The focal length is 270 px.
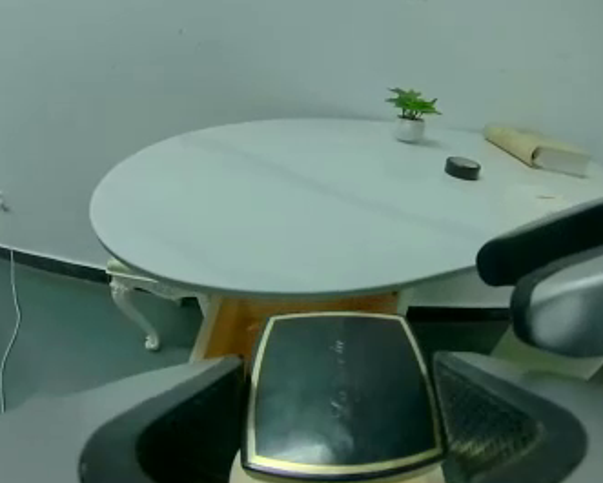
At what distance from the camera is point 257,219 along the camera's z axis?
23.7cm

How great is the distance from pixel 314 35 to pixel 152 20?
461 millimetres

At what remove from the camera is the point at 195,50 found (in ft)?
2.036

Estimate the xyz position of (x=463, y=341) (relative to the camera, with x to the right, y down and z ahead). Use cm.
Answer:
(67.1, 43.8, 101.1)

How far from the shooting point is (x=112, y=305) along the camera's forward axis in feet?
3.775

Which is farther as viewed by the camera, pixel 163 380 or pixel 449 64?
pixel 449 64

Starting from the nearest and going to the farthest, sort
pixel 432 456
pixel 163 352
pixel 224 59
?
pixel 432 456
pixel 224 59
pixel 163 352

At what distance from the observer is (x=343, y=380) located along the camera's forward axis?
9.2 cm

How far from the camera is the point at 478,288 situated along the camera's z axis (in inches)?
39.83

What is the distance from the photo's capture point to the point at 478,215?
0.796ft

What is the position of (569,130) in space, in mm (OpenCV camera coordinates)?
(797, -325, 555)

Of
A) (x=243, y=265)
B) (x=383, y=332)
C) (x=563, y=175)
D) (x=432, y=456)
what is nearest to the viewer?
(x=432, y=456)

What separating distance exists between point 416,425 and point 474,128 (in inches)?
30.97

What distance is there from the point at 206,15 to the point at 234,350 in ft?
2.526

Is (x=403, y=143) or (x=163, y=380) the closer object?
(x=163, y=380)

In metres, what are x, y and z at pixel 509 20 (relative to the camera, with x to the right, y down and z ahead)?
(0.513, -0.557, 0.447)

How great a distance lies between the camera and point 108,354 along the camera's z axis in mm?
952

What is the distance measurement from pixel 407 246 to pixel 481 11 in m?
0.716

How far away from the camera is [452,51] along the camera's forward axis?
20.76 inches

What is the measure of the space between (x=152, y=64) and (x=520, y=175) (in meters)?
0.934

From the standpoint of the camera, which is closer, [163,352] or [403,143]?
[403,143]

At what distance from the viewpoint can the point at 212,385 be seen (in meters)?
0.080

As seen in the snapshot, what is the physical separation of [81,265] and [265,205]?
1444mm
